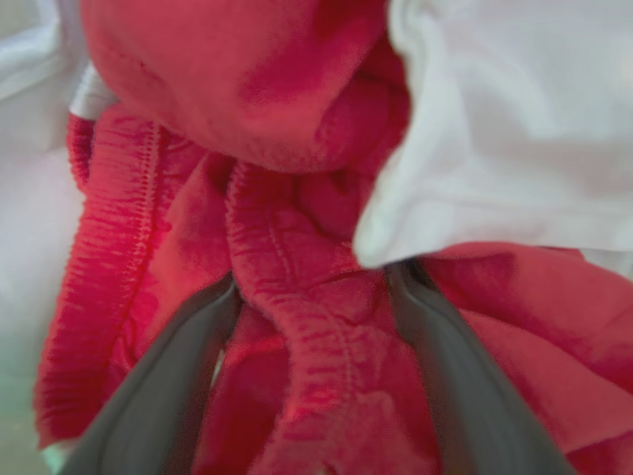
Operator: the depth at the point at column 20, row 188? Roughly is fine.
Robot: 18 centimetres.
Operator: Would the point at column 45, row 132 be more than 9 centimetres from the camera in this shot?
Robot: Yes.
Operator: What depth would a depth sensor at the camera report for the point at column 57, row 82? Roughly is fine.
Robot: 17 centimetres.
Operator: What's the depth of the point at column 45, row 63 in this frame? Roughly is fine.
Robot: 17 centimetres.
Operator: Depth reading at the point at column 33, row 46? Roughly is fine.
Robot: 17 centimetres.
